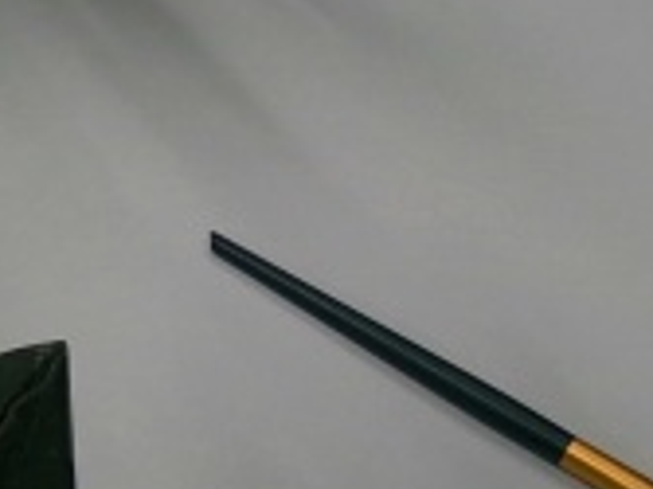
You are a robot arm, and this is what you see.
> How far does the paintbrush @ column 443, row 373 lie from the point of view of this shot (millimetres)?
197 mm.
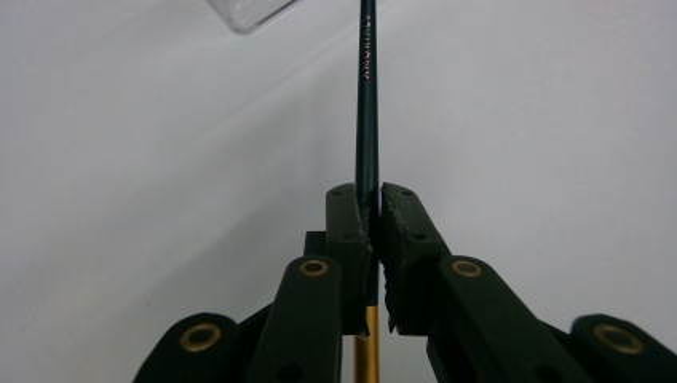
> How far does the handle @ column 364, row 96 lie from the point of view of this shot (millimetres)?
96 mm.
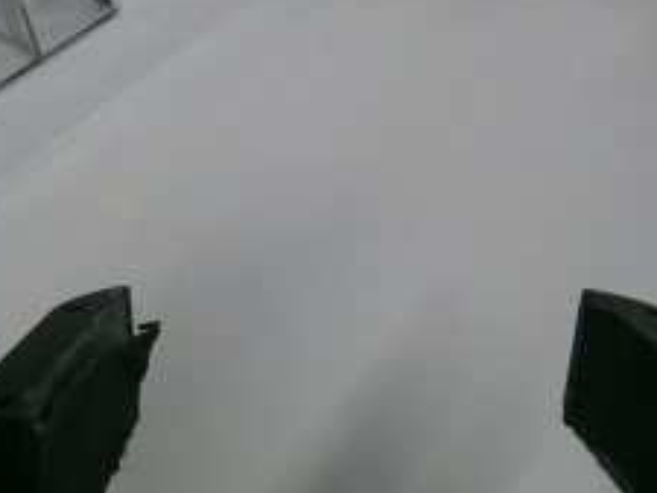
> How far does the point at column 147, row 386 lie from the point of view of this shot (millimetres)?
163 mm.
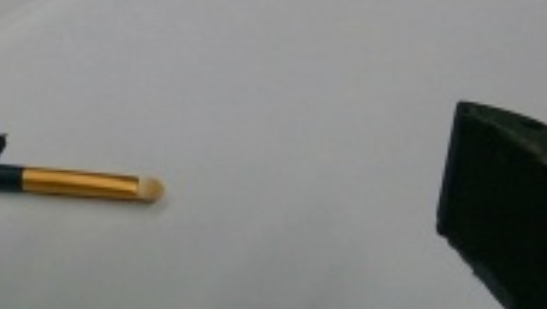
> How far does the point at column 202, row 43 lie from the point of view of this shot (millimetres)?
239 mm.
